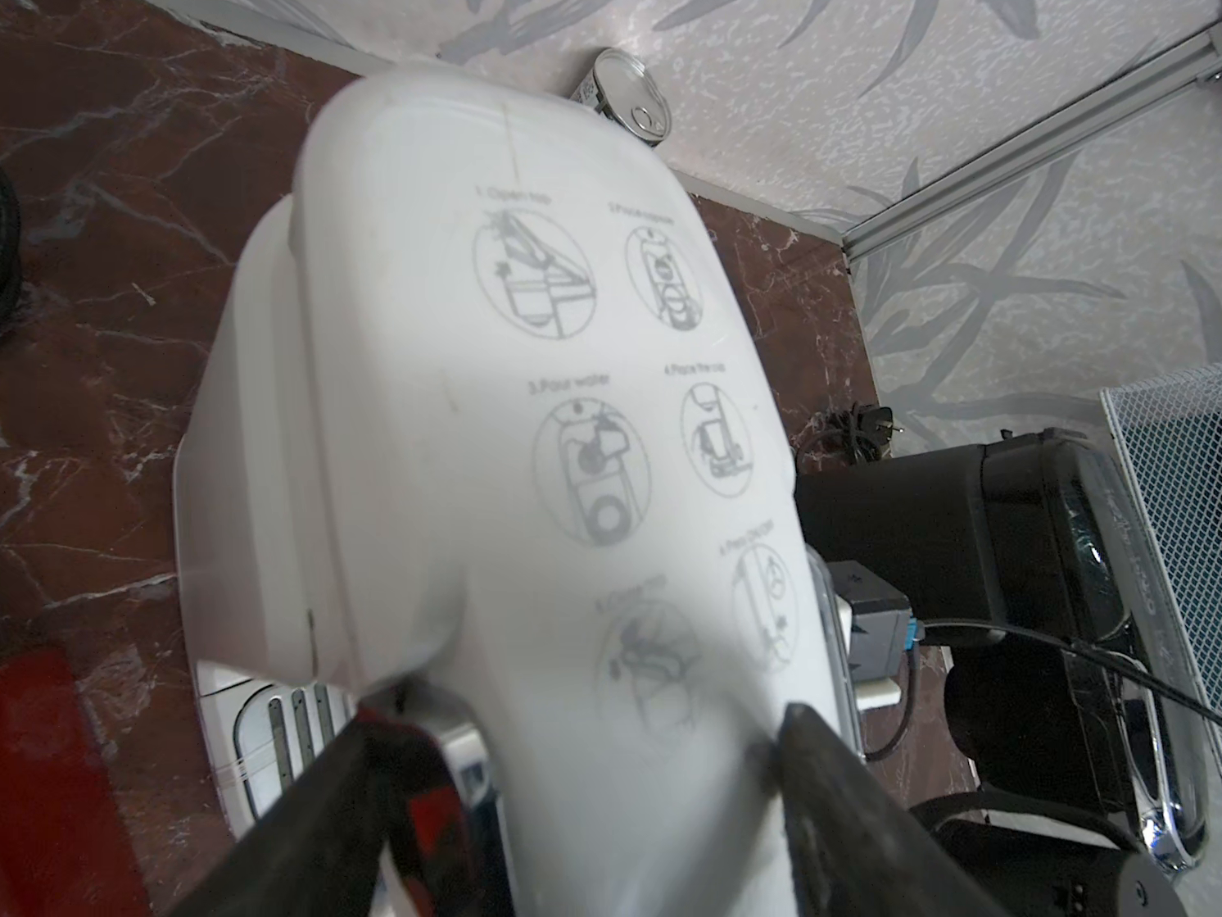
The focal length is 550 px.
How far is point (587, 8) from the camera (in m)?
0.39
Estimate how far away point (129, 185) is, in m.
0.27
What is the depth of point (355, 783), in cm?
7.0
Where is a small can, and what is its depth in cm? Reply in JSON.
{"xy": [615, 90], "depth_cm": 41.4}
